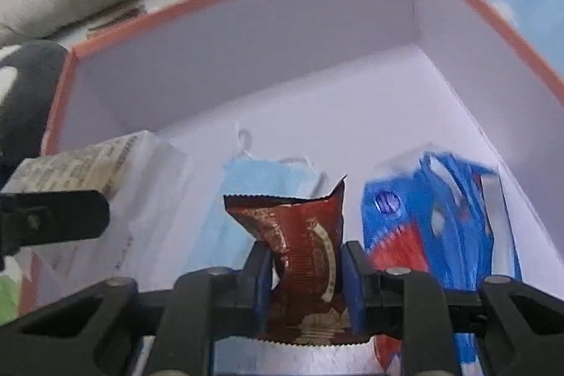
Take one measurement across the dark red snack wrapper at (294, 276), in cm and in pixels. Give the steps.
Actual size: about 4.7 cm
Edges: (285, 198), (303, 343)
Size in the image = sqrt((303 - 285)^2 + (343 - 198)^2) = 146 px
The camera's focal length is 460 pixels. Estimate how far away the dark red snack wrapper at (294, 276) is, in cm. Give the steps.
Depth = focal length * actual size / size in the image = 460 * 4.7 / 146 = 14.8 cm
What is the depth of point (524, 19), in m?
0.423
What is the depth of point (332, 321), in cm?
13.1
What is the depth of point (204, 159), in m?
0.390
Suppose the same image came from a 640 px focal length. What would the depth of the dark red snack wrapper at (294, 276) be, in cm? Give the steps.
Depth = focal length * actual size / size in the image = 640 * 4.7 / 146 = 20.6 cm
